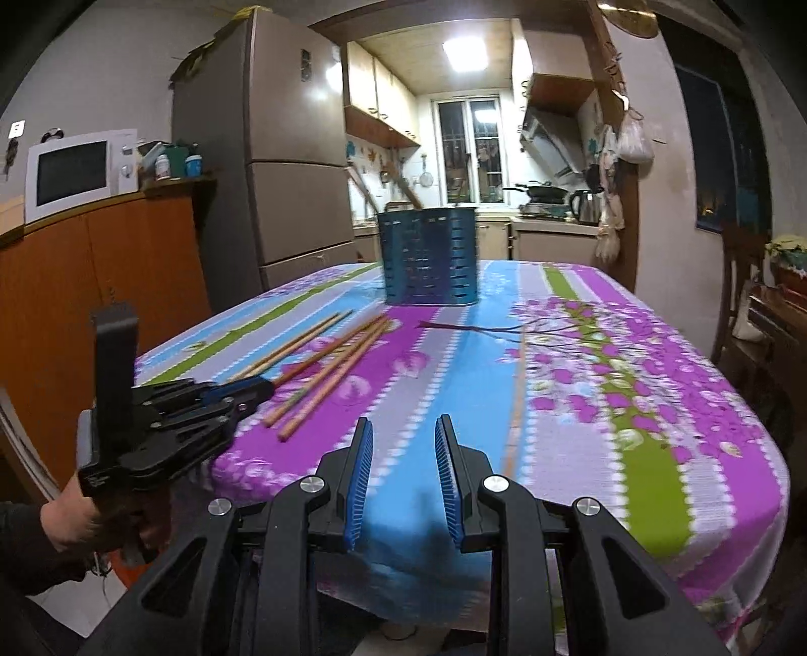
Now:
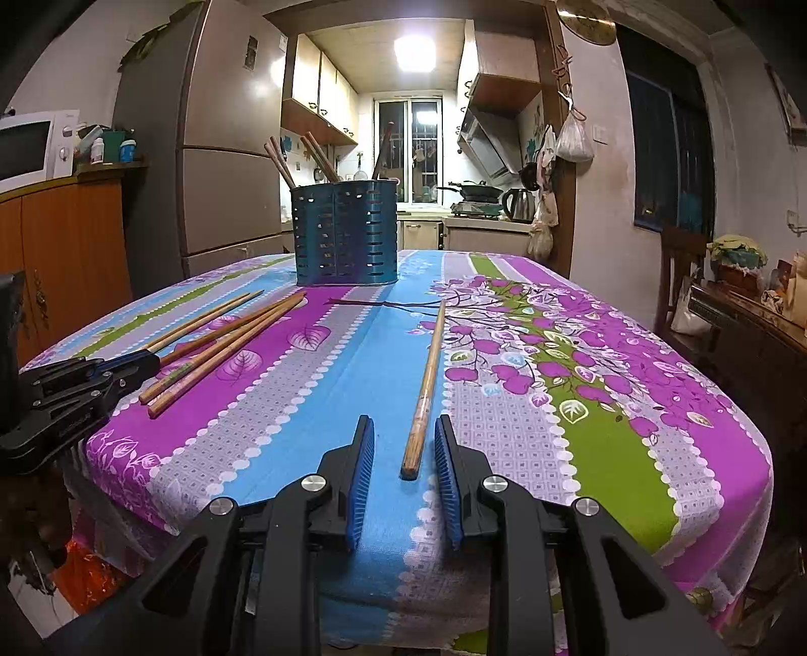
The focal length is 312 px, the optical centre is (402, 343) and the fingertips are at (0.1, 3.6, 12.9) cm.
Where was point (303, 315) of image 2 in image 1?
[399, 339]
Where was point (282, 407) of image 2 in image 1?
[399, 432]
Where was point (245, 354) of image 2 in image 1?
[354, 380]
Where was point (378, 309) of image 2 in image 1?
[467, 334]
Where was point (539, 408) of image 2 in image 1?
[601, 436]
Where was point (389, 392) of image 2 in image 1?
[484, 420]
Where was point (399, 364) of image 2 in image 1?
[490, 393]
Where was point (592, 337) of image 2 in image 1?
[652, 365]
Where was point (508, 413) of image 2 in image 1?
[576, 440]
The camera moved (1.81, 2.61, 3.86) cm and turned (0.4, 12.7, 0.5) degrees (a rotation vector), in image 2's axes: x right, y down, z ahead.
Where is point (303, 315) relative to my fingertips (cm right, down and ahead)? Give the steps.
Same point in image 1: (399, 339)
Lens distortion: too large to triangulate
Depth: about 29.4 cm
Right of the camera: about -9.6 cm
Down from the camera: about -2.8 cm
From the fingertips = (right, down, depth) - fingertips = (-9.6, -2.8, 29.4) - (0.1, 3.6, 12.9) = (-9.7, -6.4, 16.5) cm
Between the fingers? no
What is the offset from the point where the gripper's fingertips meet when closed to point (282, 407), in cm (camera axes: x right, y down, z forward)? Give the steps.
Same point in image 1: (399, 432)
Lens distortion: too large to triangulate
Depth: about 15.2 cm
Right of the camera: about -6.3 cm
Down from the camera: about 3.3 cm
From the fingertips = (right, down, depth) - fingertips = (-6.3, 3.3, 15.2) - (0.1, 3.6, 12.9) = (-6.4, -0.3, 2.3) cm
Between the fingers? no
